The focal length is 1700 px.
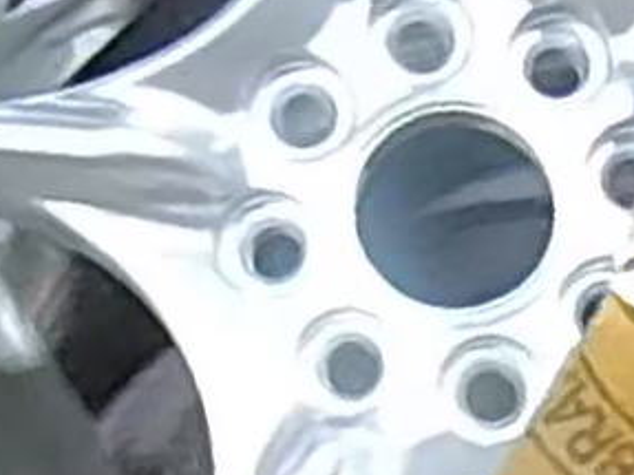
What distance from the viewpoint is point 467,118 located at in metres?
0.465

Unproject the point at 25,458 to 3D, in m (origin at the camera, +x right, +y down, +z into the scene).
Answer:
(-0.094, 0.072, 0.570)

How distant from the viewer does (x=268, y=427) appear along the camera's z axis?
1.450ft

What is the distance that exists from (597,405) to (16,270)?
0.389 meters

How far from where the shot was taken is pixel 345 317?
45.1cm

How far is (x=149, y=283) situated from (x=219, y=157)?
38mm

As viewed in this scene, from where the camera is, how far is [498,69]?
0.465 m

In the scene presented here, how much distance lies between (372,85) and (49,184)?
89mm

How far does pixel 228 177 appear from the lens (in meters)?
0.458

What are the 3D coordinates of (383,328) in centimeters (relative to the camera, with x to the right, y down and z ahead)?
(1.7, 2.4, 44.9)

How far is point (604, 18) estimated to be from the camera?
0.457m

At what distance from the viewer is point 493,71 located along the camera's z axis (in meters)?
0.466

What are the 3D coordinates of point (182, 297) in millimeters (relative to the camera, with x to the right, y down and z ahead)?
(-34, 16, 451)

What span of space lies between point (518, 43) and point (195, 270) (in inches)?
4.23

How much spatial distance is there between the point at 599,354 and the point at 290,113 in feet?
0.762

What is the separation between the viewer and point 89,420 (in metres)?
0.619

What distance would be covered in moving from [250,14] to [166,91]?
3.0cm

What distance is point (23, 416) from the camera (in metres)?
0.581
